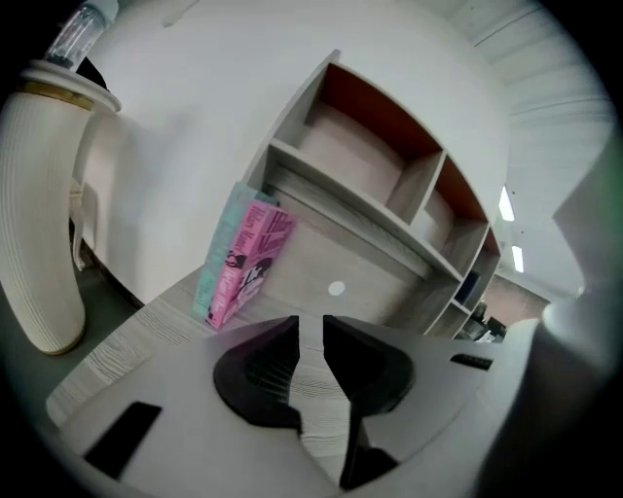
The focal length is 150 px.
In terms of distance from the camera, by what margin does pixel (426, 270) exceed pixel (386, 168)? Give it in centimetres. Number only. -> 8.0
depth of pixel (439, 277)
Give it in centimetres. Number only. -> 40.3
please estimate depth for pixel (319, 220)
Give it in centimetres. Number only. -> 37.4
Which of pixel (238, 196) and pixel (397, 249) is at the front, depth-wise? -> pixel (238, 196)
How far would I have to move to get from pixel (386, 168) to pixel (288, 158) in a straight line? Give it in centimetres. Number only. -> 28.3
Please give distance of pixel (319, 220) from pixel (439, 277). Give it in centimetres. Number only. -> 45.4
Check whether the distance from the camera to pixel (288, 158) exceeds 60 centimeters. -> no
